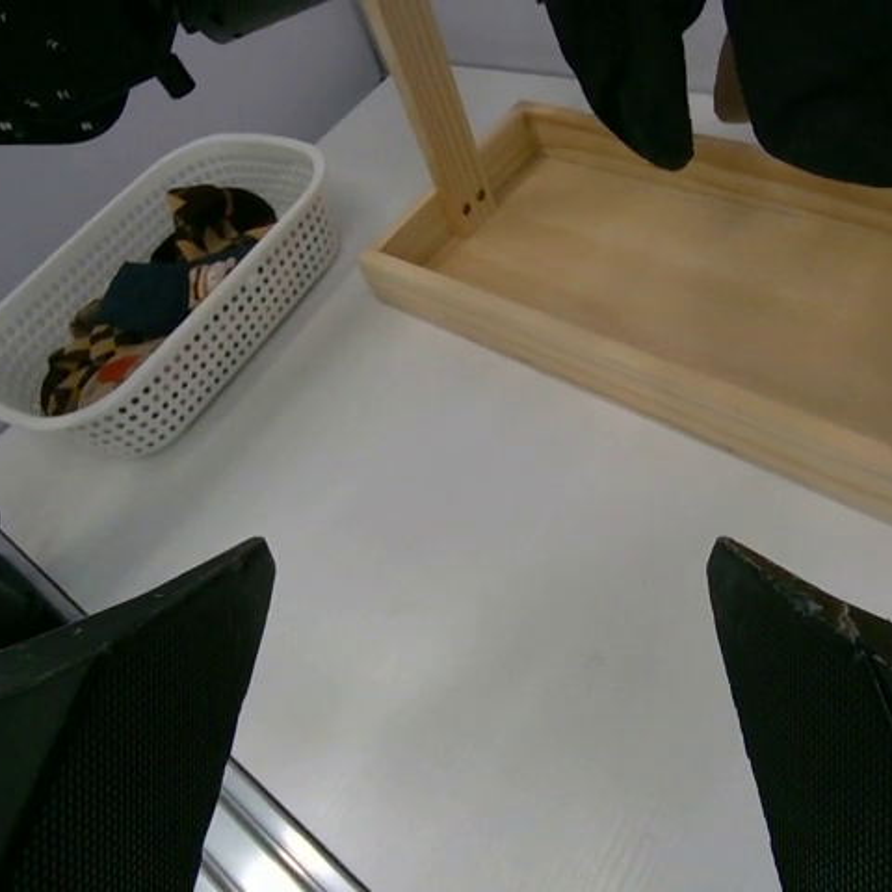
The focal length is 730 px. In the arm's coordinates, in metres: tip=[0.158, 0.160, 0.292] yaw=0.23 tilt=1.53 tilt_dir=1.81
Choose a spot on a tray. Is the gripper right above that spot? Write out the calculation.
Tray: pixel (813, 324)
Going straight down, the gripper lands at: (637, 824)
Gap right in the image ≈ 0.159 m
Gap up in the image ≈ 0.310 m
Image right, in the arm's axes = (cos(yaw), sin(yaw)) = (cos(0.23), sin(0.23)) = (0.974, 0.228)
Image up, in the arm's axes = (-sin(yaw), cos(yaw)) = (-0.228, 0.974)
Move = gap right × image right + gap up × image up = 0.159 × (0.974, 0.228) + 0.310 × (-0.228, 0.974) = (0.084, 0.338) m
Target = tip + move = (0.158, 0.160) + (0.084, 0.338) = (0.242, 0.498) m
Length of the move = √(0.084² + 0.338²) = 0.348 m
Lined up (within 0.02 m)? 0.348 ≥ 0.02, so no
